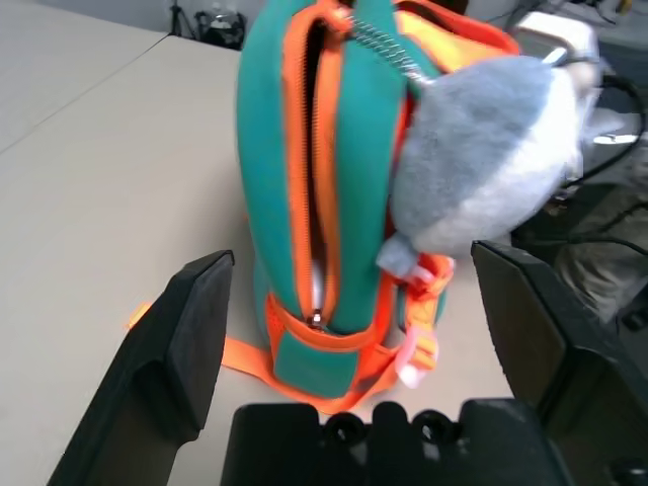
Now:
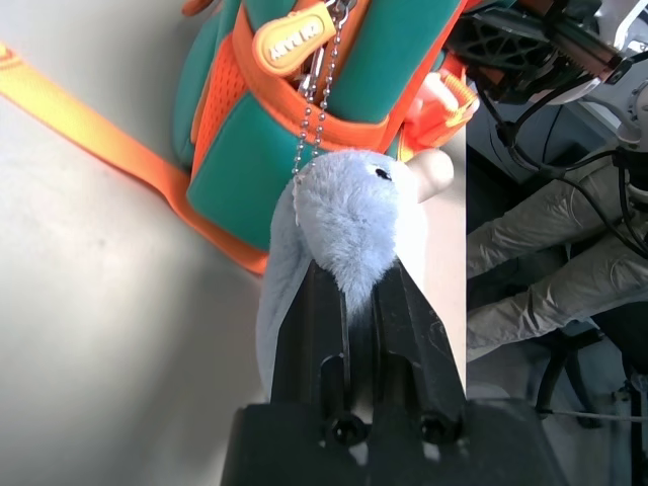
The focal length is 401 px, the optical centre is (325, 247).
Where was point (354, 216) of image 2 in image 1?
hidden
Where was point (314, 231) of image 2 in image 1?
hidden
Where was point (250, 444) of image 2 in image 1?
on the gripper
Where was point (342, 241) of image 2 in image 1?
hidden
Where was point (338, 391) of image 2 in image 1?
on the gripper
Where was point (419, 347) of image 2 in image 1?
on the gripper
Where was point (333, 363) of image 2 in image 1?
on the gripper
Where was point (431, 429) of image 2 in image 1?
on the gripper
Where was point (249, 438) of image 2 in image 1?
on the gripper
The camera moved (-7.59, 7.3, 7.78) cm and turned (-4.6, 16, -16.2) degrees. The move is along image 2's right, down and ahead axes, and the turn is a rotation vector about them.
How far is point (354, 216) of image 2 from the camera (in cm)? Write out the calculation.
In image 1: hidden, so can't triangulate
Depth ≈ 10.9 cm
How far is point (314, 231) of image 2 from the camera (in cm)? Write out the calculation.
In image 1: hidden, so can't triangulate
Depth ≈ 10.7 cm
